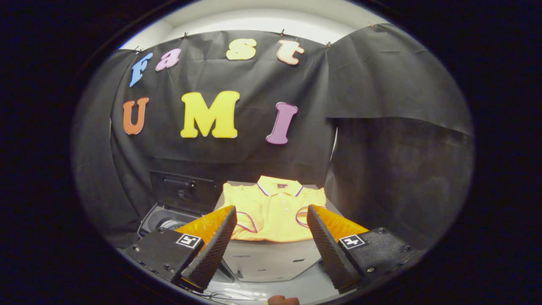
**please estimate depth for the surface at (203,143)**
72.8 centimetres

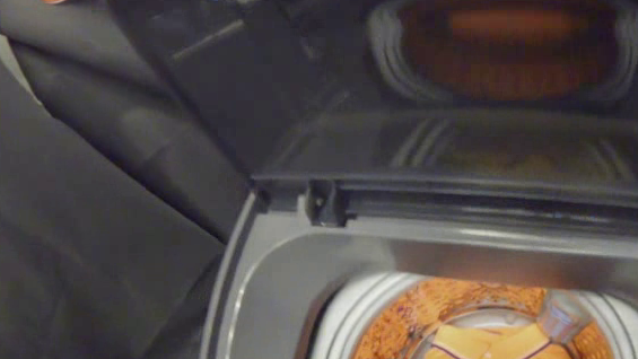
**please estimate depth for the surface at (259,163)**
26.3 centimetres

